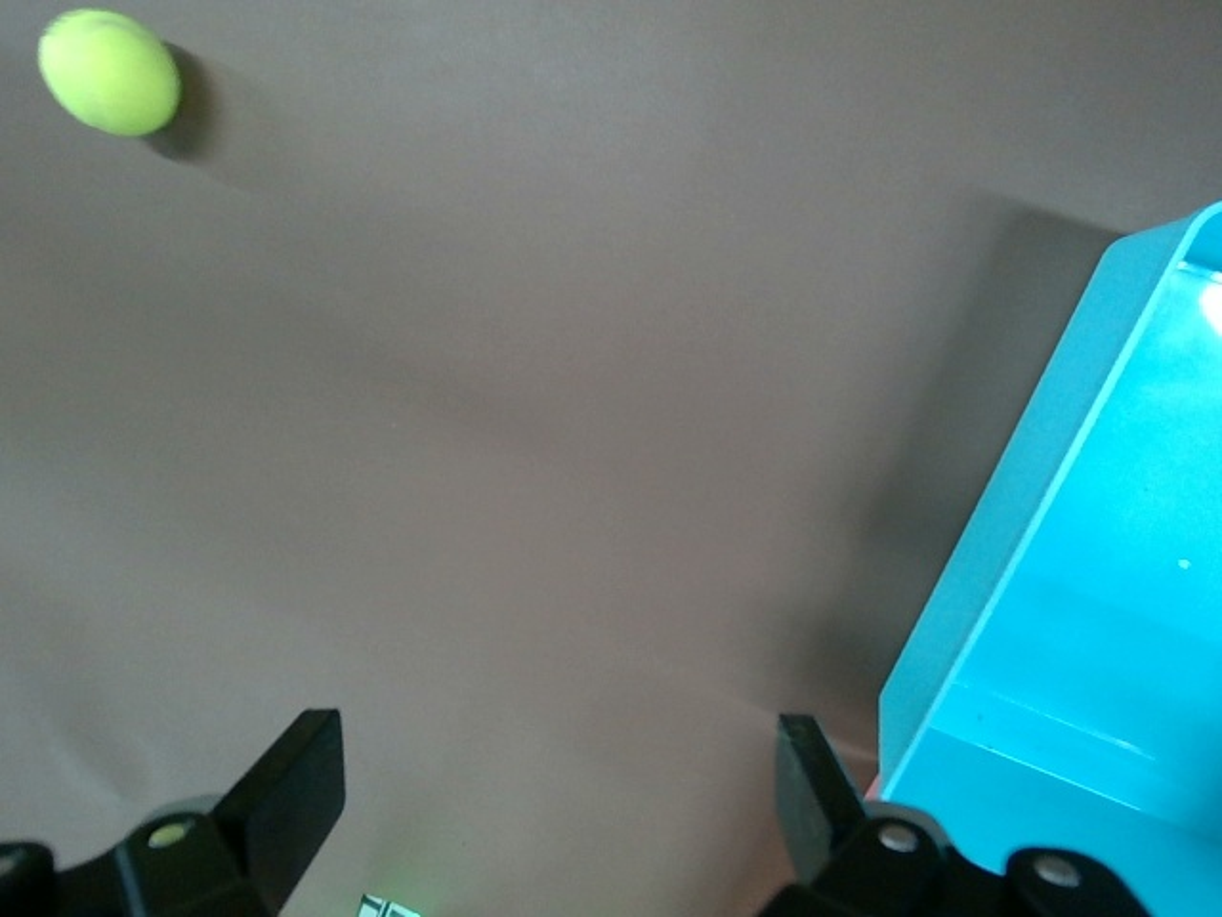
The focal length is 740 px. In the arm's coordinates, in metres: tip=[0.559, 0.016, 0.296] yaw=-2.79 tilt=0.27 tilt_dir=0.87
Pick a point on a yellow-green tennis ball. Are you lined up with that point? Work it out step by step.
Yellow-green tennis ball: pixel (104, 65)
Spot straight below the gripper: (707, 442)
Error right in the image ≈ -0.323 m
Error up in the image ≈ 0.210 m
Image right, in the arm's axes = (cos(yaw), sin(yaw)) = (cos(-2.79), sin(-2.79)) = (-0.939, -0.344)
Image up, in the arm's axes = (-sin(yaw), cos(yaw)) = (0.344, -0.939)
Move = error right · image right + error up · image up = -0.323 · (-0.939, -0.344) + 0.210 · (0.344, -0.939) = (0.376, -0.086) m
Goal = tip + move = (0.559, 0.016) + (0.376, -0.086) = (0.935, -0.070) m
Length of the move = √(0.376² + (-0.086)²) = 0.386 m
Lined up (within 0.02 m)? 0.386 ≥ 0.02, so no
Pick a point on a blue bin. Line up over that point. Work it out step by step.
Blue bin: pixel (1051, 707)
Spot straight below the gripper: (707, 442)
Error right in the image ≈ 0.209 m
Error up in the image ≈ -0.156 m
Image right, in the arm's axes = (cos(yaw), sin(yaw)) = (cos(-2.79), sin(-2.79)) = (-0.939, -0.344)
Image up, in the arm's axes = (-sin(yaw), cos(yaw)) = (0.344, -0.939)
Move = error right · image right + error up · image up = 0.209 · (-0.939, -0.344) + (-0.156) · (0.344, -0.939) = (-0.250, 0.075) m
Goal = tip + move = (0.559, 0.016) + (-0.250, 0.075) = (0.309, 0.091) m
Length of the move = √((-0.250)² + 0.075²) = 0.261 m
Lined up before moving (within 0.02 m)? 0.261 ≥ 0.02, so no
